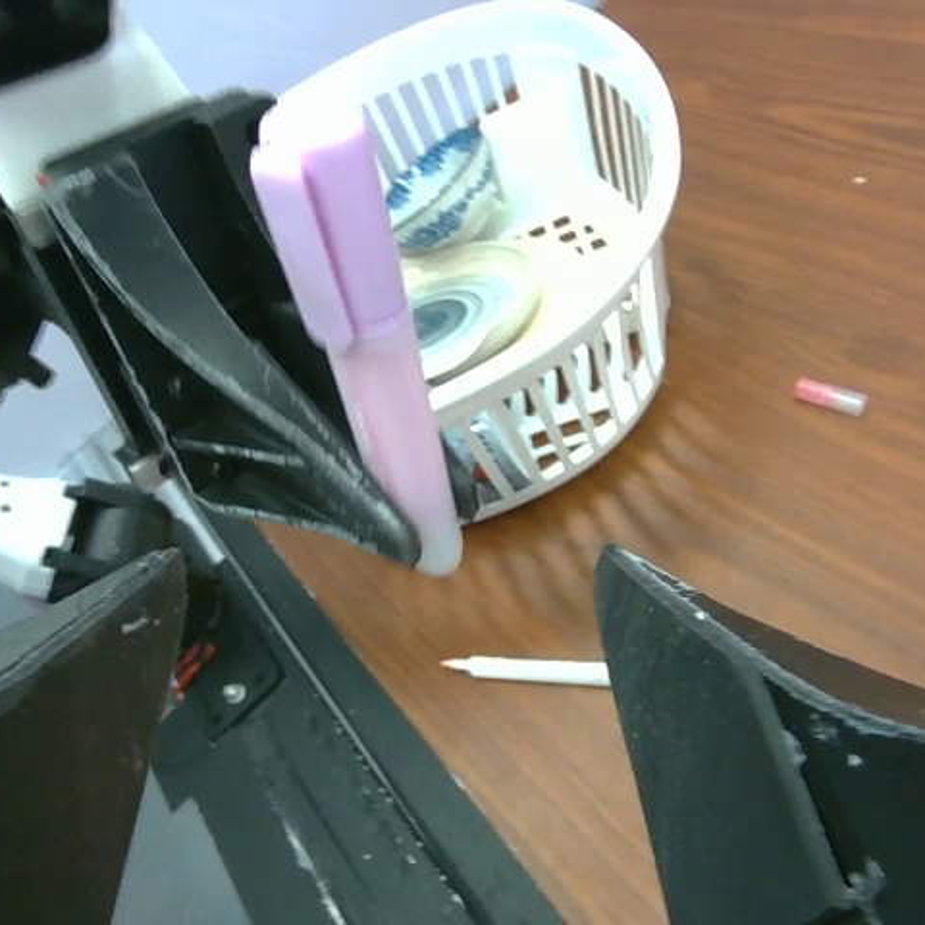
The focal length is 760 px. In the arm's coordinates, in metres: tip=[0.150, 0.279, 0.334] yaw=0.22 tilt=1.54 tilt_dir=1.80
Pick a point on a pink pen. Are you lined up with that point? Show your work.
Pink pen: pixel (315, 172)
Where the gripper would land, going straight down: (667, 863)
Offset right in the image ≈ 0.015 m, ignoring height (the point only appears left of the landing spot because of the viewpoint)
Offset up in the image ≈ 0.043 m
Image right, in the arm's axes = (cos(yaw), sin(yaw)) = (cos(0.22), sin(0.22)) = (0.976, 0.218)
Image up, in the arm's axes = (-sin(yaw), cos(yaw)) = (-0.218, 0.976)
Move = offset right * image right + offset up * image up = 0.015 * (0.976, 0.218) + 0.043 * (-0.218, 0.976) = (0.005, 0.045) m
Target = tip + move = (0.150, 0.279) + (0.005, 0.045) = (0.155, 0.324) m
Length of the move = sqrt(0.005^2 + 0.045^2) = 0.045 m
Lined up (within 0.02 m)? 0.045 >= 0.02, so no
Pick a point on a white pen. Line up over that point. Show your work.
White pen: pixel (500, 669)
Where the gripper would land, going straight down: (667, 863)
Offset right in the image ≈ -0.075 m
Offset up in the image ≈ 0.114 m
Image right, in the arm's axes = (cos(yaw), sin(yaw)) = (cos(0.22), sin(0.22)) = (0.976, 0.218)
Image up, in the arm's axes = (-sin(yaw), cos(yaw)) = (-0.218, 0.976)
Move = offset right * image right + offset up * image up = -0.075 * (0.976, 0.218) + 0.114 * (-0.218, 0.976) = (-0.098, 0.095) m
Target = tip + move = (0.150, 0.279) + (-0.098, 0.095) = (0.052, 0.374) m
Length of the move = sqrt((-0.098)^2 + 0.095^2) = 0.136 m
Lined up already (within 0.02 m)? 0.136 >= 0.02, so no
